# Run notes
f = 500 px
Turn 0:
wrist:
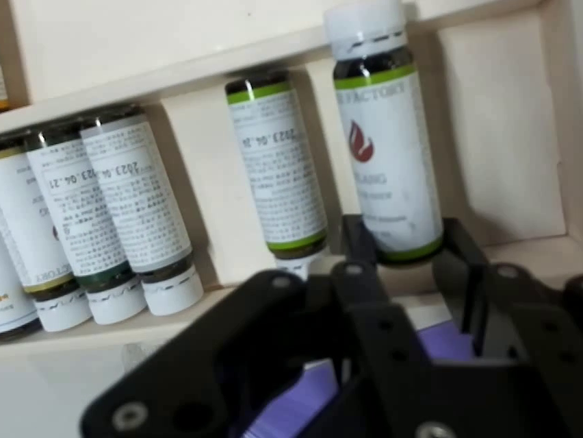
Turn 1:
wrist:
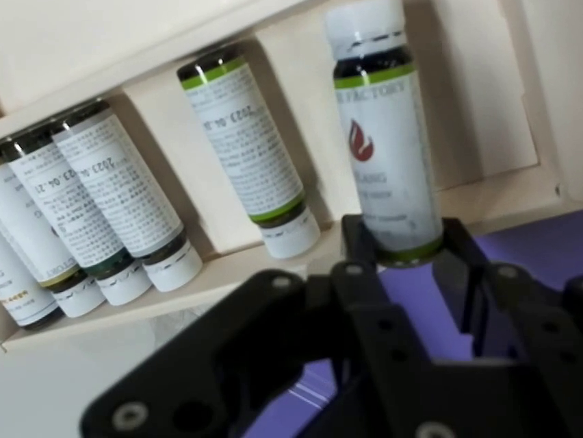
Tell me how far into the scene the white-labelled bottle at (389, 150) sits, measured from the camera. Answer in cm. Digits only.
14.4
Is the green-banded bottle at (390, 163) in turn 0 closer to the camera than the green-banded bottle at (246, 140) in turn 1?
Yes.
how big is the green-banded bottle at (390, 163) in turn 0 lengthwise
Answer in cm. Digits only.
7.7
